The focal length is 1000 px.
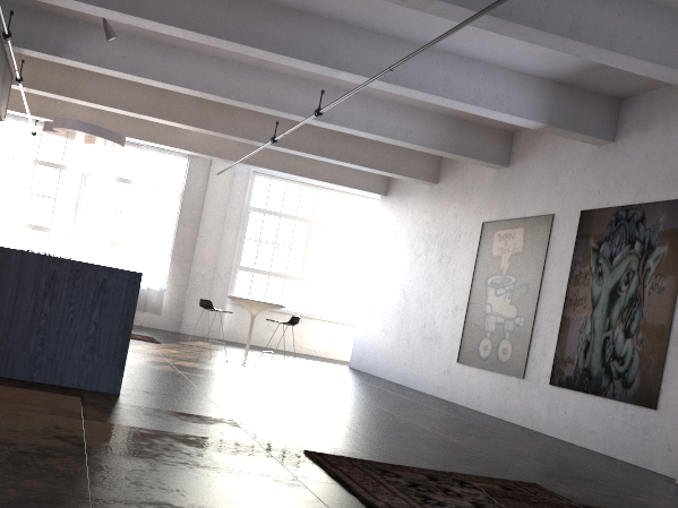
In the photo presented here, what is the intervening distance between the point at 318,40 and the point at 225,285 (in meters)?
11.7

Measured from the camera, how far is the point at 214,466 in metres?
5.23

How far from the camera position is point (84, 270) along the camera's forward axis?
7.73 m

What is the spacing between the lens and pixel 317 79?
1348cm

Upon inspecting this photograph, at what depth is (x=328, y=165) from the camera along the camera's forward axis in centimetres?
1960

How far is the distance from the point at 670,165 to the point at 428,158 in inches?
280

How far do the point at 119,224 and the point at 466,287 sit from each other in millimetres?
9244

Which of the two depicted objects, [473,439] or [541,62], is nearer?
[473,439]

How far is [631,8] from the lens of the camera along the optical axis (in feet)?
27.4

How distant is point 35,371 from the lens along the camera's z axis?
7.63 m

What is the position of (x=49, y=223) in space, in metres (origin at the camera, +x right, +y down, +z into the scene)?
(-5.98, -0.62, 21.00)

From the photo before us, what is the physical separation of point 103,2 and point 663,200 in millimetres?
5962

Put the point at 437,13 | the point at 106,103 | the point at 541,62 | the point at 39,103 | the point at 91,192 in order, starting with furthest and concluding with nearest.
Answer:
the point at 91,192 > the point at 39,103 > the point at 106,103 > the point at 541,62 > the point at 437,13

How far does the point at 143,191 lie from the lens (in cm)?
2137

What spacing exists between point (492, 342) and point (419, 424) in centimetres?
396

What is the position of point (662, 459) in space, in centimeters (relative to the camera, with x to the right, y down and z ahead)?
(308, 196, 933)

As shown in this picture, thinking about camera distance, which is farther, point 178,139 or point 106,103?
point 178,139

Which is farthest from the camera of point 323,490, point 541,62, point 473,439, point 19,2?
point 19,2

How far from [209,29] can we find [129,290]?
3.61 metres

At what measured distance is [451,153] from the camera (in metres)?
14.1

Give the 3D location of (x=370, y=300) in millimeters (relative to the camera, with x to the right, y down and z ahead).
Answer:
(620, 909, 19516)

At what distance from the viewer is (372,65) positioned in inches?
425
